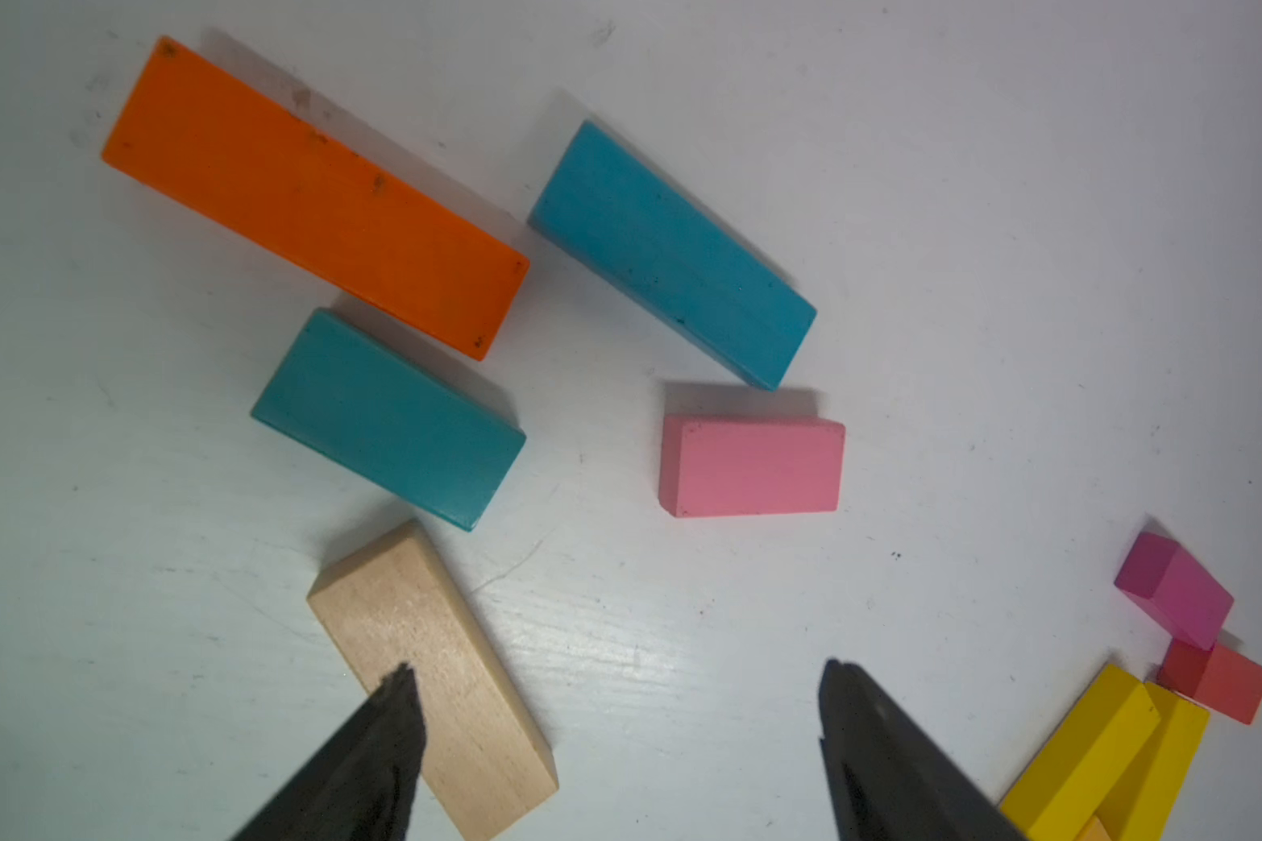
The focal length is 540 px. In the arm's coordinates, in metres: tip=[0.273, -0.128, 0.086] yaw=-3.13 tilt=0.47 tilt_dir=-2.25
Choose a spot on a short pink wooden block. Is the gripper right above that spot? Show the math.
Short pink wooden block: pixel (753, 467)
Where the gripper would land: (554, 529)
Error right in the image ~ 0.060 m
Error up in the image ~ 0.018 m
Image right, in the arm's axes = (cos(yaw), sin(yaw)) = (cos(-3.13), sin(-3.13)) = (-1.000, -0.012)
Image up, in the arm's axes = (-sin(yaw), cos(yaw)) = (0.012, -1.000)
Move = error right * image right + error up * image up = 0.060 * (-1.000, -0.012) + 0.018 * (0.012, -1.000) = (-0.060, -0.019) m
Target = tip + move = (0.273, -0.128) + (-0.060, -0.019) = (0.213, -0.147) m
Length of the move = sqrt((-0.060)**2 + (-0.019)**2) = 0.063 m
Lined up (within 0.02 m)? 0.063 >= 0.02, so no
